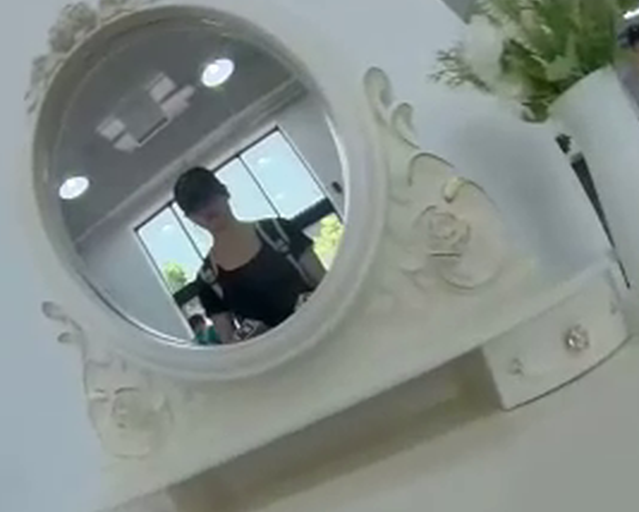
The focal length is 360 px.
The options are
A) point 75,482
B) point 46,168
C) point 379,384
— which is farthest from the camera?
point 46,168

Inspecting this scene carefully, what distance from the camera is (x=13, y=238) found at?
482 mm

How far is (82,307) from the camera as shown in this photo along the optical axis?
1.493 feet

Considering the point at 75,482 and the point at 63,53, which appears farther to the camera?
the point at 63,53

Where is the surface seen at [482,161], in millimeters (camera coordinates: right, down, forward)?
(206, -123, 493)

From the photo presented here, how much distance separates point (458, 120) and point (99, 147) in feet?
1.686

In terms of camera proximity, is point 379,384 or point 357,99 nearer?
point 379,384

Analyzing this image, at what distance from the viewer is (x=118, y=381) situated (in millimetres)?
442

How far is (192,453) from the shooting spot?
1.411 ft

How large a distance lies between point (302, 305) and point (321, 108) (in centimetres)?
26.1

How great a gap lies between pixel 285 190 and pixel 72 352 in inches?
15.70

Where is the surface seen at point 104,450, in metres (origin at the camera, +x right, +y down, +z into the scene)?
(-0.318, 0.290, 0.426)

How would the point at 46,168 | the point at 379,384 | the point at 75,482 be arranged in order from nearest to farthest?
the point at 379,384 < the point at 75,482 < the point at 46,168

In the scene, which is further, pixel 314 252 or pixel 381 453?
pixel 314 252

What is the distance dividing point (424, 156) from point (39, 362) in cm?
64.2

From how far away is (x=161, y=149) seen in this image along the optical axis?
52.7 centimetres

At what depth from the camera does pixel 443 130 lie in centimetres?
49.7

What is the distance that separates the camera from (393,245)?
473mm

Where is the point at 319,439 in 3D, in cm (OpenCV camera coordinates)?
(1.1, 22.4, 42.7)

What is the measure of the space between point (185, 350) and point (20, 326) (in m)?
0.317

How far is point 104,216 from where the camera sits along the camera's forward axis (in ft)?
1.663

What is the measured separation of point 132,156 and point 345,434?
1.661 ft

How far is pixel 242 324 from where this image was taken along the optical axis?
0.475 meters
